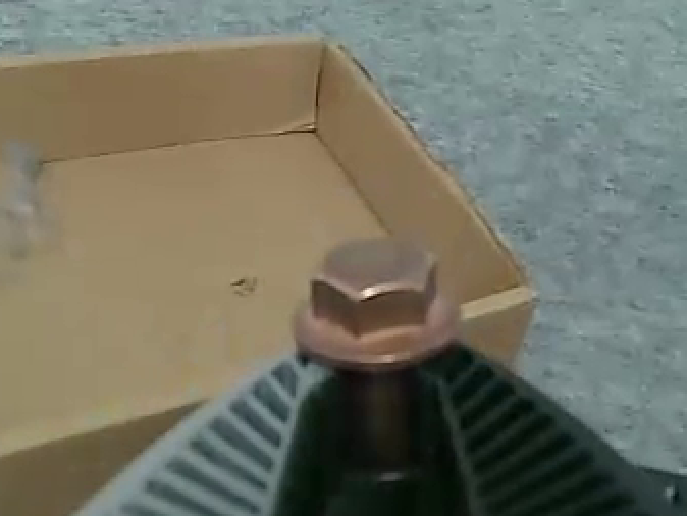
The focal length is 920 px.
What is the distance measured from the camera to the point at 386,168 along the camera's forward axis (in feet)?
1.052

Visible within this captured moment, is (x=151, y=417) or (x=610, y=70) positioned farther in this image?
(x=610, y=70)

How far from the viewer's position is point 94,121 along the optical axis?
1.057ft

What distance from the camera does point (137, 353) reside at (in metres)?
0.265

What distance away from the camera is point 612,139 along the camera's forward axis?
1.206 feet

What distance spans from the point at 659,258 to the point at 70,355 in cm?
19.2

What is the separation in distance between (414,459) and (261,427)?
0.027 metres

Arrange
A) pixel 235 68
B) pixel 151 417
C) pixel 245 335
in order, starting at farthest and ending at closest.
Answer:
pixel 235 68
pixel 245 335
pixel 151 417

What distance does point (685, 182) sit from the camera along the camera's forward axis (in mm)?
350

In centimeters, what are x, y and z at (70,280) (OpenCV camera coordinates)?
(-8.0, 0.6, 28.4)

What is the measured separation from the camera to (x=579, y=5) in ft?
1.508

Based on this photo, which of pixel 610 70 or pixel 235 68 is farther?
pixel 610 70

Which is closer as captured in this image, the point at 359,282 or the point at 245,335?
the point at 359,282

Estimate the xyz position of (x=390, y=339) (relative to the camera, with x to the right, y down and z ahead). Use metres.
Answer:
(0.006, 0.010, 0.108)

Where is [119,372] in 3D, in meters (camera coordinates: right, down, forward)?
(-0.060, 0.031, 0.260)

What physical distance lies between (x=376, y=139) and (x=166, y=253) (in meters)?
0.084

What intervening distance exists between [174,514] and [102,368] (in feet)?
0.575

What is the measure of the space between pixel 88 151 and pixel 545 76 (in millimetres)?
195

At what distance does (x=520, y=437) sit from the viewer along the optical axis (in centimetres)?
9.6

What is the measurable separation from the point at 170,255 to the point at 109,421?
90mm

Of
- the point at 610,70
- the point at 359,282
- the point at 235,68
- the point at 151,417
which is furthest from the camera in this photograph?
the point at 610,70

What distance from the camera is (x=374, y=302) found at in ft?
0.345

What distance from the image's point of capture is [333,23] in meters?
0.415
